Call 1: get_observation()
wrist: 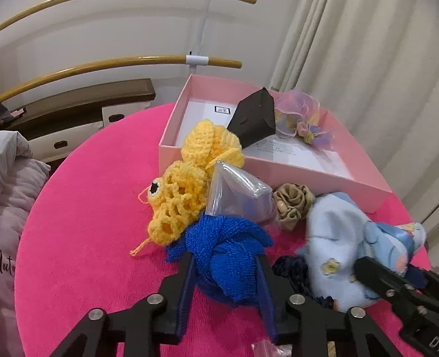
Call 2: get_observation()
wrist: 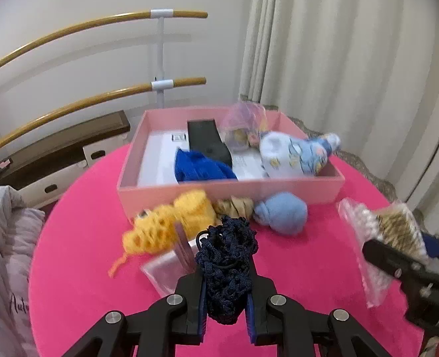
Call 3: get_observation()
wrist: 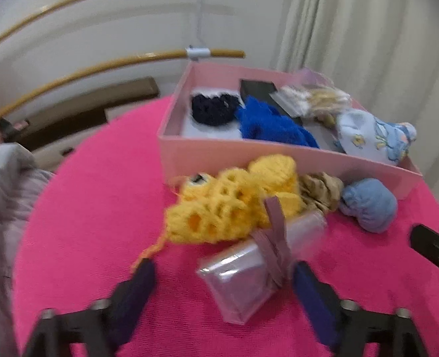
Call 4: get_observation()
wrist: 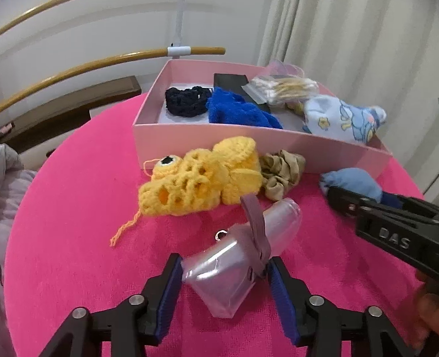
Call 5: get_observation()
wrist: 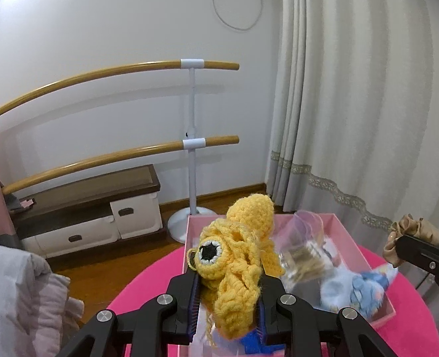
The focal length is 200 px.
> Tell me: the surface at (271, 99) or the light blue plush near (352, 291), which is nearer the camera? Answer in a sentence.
The nearer to the camera, of the surface at (271, 99) and the light blue plush near (352, 291), is the light blue plush near (352, 291).
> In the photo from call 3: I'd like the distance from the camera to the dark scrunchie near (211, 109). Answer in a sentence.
The camera sees the dark scrunchie near (211, 109) at a depth of 8.9 inches.
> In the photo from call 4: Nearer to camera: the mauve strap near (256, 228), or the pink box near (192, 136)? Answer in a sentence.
Of the mauve strap near (256, 228) and the pink box near (192, 136), the camera is closer to the mauve strap.
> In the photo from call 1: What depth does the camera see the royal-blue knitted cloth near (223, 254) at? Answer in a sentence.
The picture puts the royal-blue knitted cloth near (223, 254) at a depth of 4.6 inches.
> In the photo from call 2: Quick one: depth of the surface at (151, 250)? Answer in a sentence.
Relative to the camera, the surface at (151, 250) sits at a depth of 7.5 inches.
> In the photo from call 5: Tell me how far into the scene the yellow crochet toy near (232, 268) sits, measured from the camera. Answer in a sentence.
The yellow crochet toy near (232, 268) is at a depth of 3.5 inches.
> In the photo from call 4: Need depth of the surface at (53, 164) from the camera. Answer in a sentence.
The surface at (53, 164) appears at a camera distance of 7.1 inches.
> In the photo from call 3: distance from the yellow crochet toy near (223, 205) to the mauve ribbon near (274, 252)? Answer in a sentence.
The distance separating the yellow crochet toy near (223, 205) and the mauve ribbon near (274, 252) is roughly 1.3 inches.
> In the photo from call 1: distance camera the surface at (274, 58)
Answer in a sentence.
The camera sees the surface at (274, 58) at a depth of 63.2 inches.
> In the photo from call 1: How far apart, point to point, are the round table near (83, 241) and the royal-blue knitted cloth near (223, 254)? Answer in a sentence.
The round table near (83, 241) and the royal-blue knitted cloth near (223, 254) are 5.3 inches apart.
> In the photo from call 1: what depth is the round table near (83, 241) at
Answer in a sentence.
The z-distance from the camera to the round table near (83, 241) is 6.3 inches.
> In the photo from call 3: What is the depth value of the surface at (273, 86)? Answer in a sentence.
The surface at (273, 86) has a depth from the camera of 10.7 inches.
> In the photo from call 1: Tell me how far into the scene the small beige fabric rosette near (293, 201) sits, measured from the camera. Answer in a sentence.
The small beige fabric rosette near (293, 201) has a depth from the camera of 8.1 inches.
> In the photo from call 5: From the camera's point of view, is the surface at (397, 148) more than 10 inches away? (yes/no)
yes
